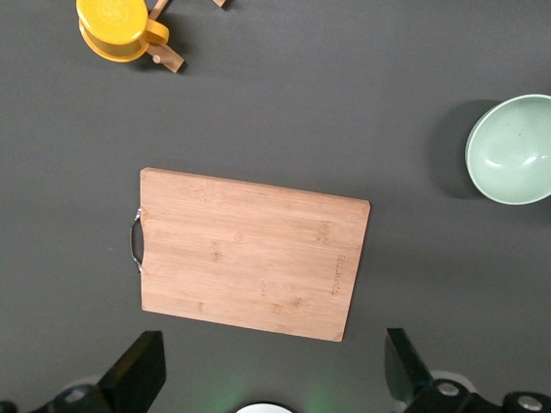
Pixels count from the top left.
[request] Tell me how wide the wooden board seen at (245, 255) is. In mm, please.
[reply] 324 millimeters
[request] How much distance lies between the green bowl seen at (526, 144) and the wooden board seen at (245, 255), point to point? In mm, please.
[reply] 415 millimeters
